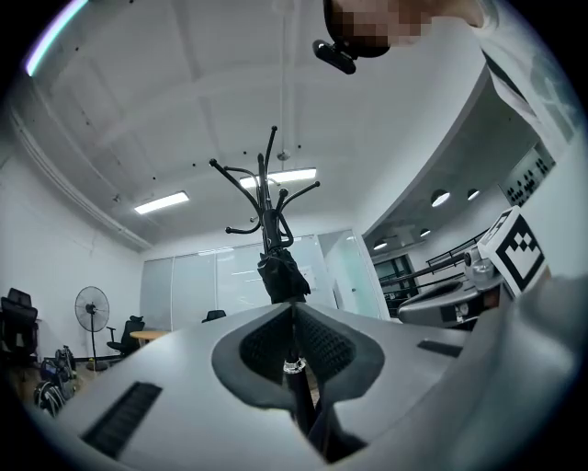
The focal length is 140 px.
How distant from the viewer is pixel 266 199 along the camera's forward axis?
1.456 feet

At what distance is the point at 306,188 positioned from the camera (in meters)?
0.498

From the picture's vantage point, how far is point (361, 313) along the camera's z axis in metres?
2.755

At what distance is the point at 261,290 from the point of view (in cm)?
253.0
